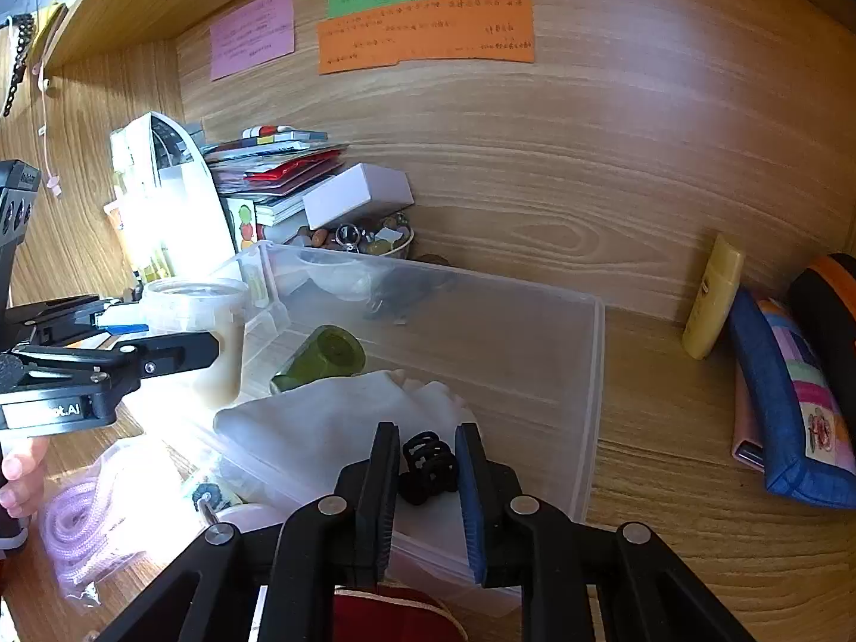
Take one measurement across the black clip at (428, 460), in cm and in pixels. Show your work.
Actual size ~ 2.3 cm
Opposite edges: (428, 431), (428, 499)
Apparent size = 499 - 431 = 68 px
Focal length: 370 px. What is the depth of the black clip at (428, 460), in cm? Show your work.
Distance from the camera = focal length * actual size / apparent size = 370 * 2.3 / 68 = 12.5 cm
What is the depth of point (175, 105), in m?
0.35
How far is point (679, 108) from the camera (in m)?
0.19
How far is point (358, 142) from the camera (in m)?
0.32
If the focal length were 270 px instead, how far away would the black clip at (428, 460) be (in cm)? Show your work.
Distance from the camera = focal length * actual size / apparent size = 270 * 2.3 / 68 = 9.1 cm
